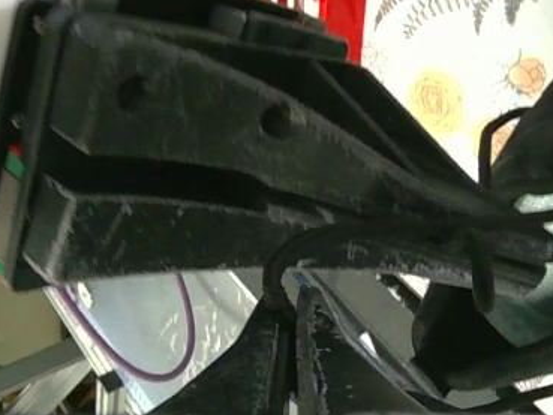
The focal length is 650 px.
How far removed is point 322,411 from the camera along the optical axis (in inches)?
2.95

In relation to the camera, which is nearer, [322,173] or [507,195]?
[322,173]

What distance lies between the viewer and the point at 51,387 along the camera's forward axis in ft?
8.42

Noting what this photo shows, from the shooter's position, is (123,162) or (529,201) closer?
(123,162)

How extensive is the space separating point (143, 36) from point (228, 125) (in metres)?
0.03

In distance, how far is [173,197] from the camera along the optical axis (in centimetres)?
13.7

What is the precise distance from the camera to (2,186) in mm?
134

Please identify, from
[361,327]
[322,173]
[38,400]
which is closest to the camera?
[322,173]

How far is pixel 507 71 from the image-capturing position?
309 mm

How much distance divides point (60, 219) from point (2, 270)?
0.02 m

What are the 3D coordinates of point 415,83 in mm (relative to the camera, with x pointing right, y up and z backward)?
(77, 68, -354)

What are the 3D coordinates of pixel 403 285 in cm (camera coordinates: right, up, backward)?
(8.1, -5.0, -41.2)

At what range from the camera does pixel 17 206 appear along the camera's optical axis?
13.0cm

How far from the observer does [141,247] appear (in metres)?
0.14

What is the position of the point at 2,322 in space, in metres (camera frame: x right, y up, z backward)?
(-1.091, -0.460, -2.606)

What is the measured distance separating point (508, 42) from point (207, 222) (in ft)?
0.72

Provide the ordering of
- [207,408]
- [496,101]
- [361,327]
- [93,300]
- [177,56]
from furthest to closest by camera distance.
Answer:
[93,300] > [361,327] > [496,101] > [177,56] > [207,408]

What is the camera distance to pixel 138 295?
0.76 meters

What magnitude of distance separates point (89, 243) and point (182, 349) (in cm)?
59.7

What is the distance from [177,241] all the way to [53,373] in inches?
102.49

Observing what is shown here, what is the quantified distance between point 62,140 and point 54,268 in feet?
0.08

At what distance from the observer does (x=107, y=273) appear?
136mm

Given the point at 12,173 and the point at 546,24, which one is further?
the point at 546,24
